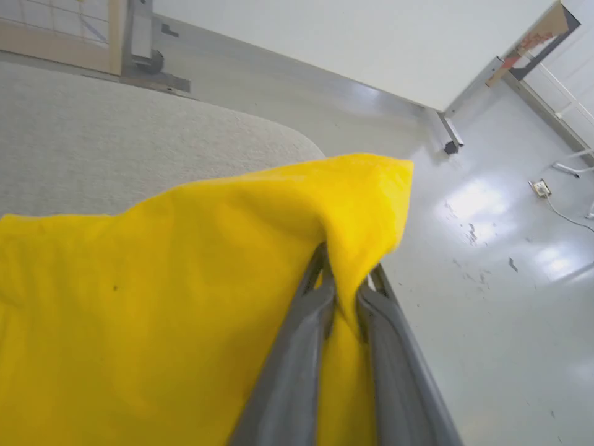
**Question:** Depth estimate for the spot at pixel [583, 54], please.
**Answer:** 196 centimeters, roughly.

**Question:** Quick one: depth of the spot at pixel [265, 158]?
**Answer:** About 34 centimeters.

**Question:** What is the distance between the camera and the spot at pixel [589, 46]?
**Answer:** It's 191 centimeters away.

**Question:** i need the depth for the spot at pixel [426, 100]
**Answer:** It's roughly 116 centimeters from the lens.

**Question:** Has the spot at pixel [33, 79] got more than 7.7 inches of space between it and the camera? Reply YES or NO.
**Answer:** YES

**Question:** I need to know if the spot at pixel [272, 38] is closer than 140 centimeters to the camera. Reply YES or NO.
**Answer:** YES

